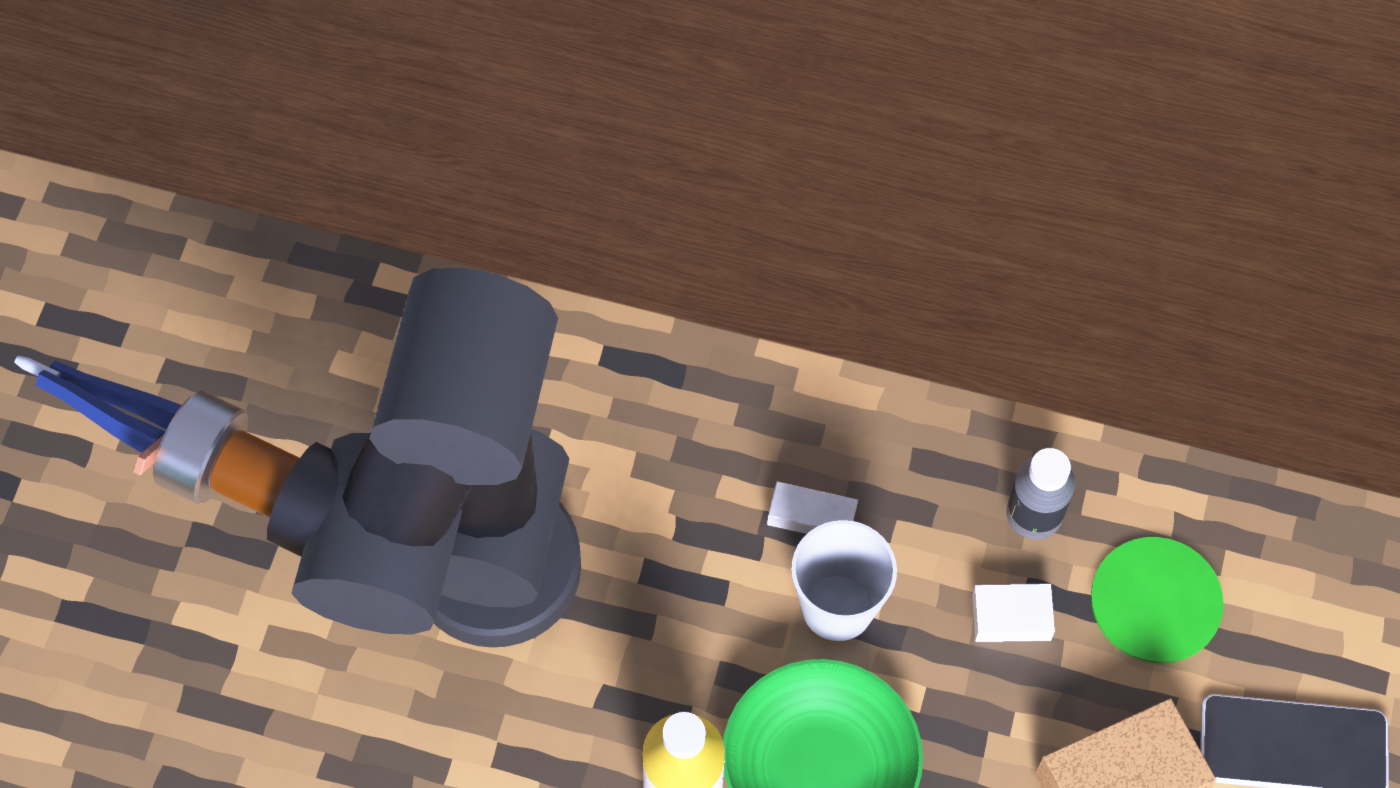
Depth to the cup at (842, 578), please.
[A] 14.7 feet
[B] 6.8 feet
[C] 31.8 feet
[D] 3.1 feet

[B] 6.8 feet

What's the distance from my viewpoint to the coaster at (1157, 600)?
[A] 3.9 feet
[B] 6.8 feet
[C] 11.8 feet
[D] 2.2 feet

[B] 6.8 feet

How far is the surface at (235, 786) from where the picture was taken?
[A] 12.1 feet
[B] 6.6 feet

[B] 6.6 feet

Quick one: depth of the box at (807, 508)?
[A] 28.3 feet
[B] 6.8 feet
[C] 17.6 feet
[D] 11.0 feet

[B] 6.8 feet

How far does the camera sit from the bottle at (683, 753)?
[A] 6.1 feet
[B] 4.3 feet

[A] 6.1 feet

how much farther is the surface at (239, 103) compared to the surface at (1201, 499)
[A] 2.9 feet
[B] 10.9 feet
[C] 5.6 feet

[A] 2.9 feet

Work out how far the surface at (539, 538) is from the camera's viewpoint.
[A] 6.4 feet
[B] 9.9 feet

[A] 6.4 feet

Not the pixel distance, the real one: how far is the box at (807, 508) from the surface at (743, 699)?
[A] 0.3 feet
[B] 0.6 feet
[C] 0.2 feet
[D] 0.9 feet

[B] 0.6 feet

